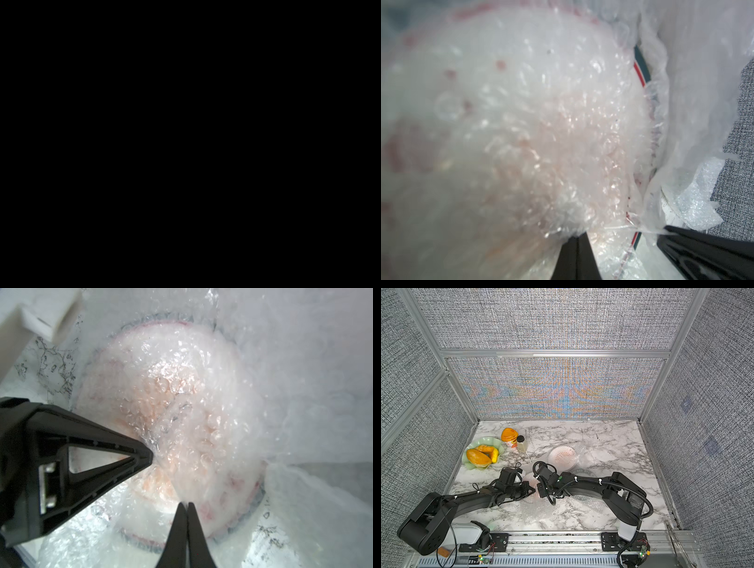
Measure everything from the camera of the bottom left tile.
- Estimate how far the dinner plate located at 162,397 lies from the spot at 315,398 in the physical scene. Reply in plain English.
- The estimated distance from the dinner plate located at 162,397 to the spot at 315,398 is 11.9 centimetres.
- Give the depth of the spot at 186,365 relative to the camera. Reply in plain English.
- Along the camera's viewing axis, the spot at 186,365 is 13.1 centimetres out.
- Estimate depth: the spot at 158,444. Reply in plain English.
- From the viewpoint of this photo, the spot at 158,444 is 14.0 centimetres away.
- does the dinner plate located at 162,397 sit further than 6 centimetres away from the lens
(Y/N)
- Y
